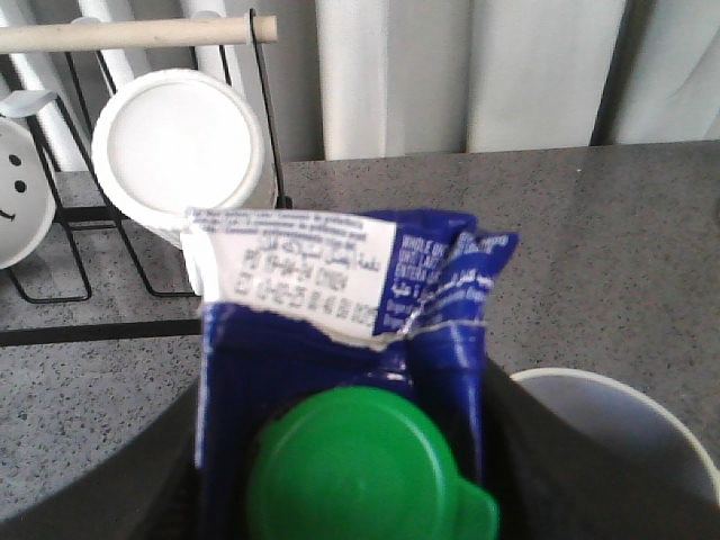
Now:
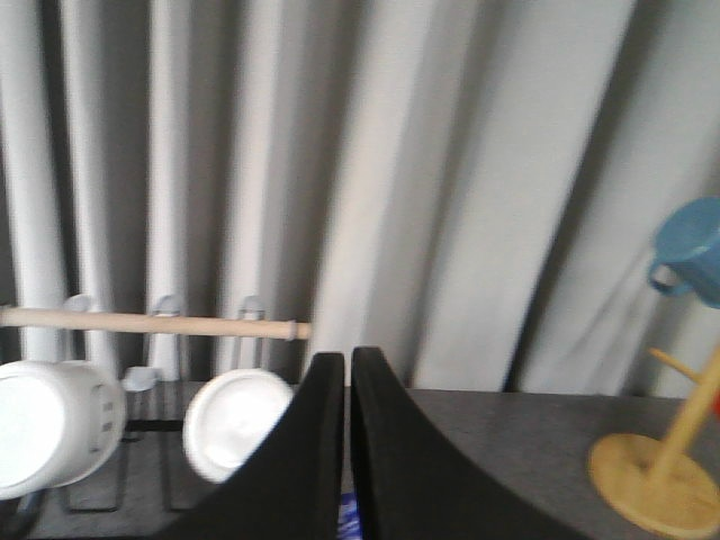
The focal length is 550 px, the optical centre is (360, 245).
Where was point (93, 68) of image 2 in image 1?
out of view
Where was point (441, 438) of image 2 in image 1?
on the gripper
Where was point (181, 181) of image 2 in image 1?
out of view
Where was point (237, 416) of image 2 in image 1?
[166, 140]
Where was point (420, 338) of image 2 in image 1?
[474, 85]
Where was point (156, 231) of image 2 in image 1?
out of view
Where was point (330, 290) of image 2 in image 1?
[335, 15]
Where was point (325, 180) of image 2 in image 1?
out of view
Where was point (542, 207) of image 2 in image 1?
out of view
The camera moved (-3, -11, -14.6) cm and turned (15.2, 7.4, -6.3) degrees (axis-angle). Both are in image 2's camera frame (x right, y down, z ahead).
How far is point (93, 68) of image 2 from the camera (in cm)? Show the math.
Same point in image 1: out of view, so can't triangulate
Estimated depth ≈ 44.6 cm
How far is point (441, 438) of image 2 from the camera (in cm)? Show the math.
Same point in image 1: it moves with the camera, so can't triangulate
Estimated depth ≈ 7.9 cm
